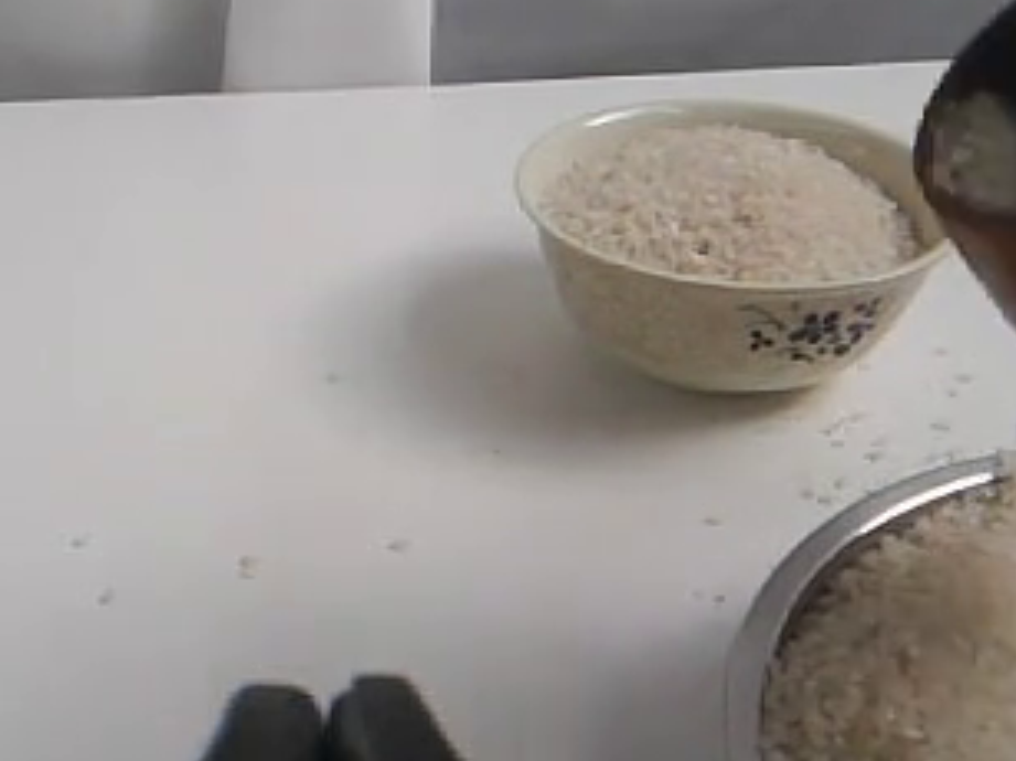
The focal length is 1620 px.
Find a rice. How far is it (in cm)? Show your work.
Position in the image: (723, 203)
Edges: (551, 190), (904, 215)
Span in the image = √((904 - 551)² + (215 - 190)²) = 354 px
Physical span ≈ 10.3 cm
Depth = focal length × physical span / span in the image = 1620 × 10.3 / 354 = 47.1 cm
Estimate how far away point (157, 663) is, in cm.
38.9
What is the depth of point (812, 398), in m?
0.476
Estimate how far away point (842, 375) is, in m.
0.480
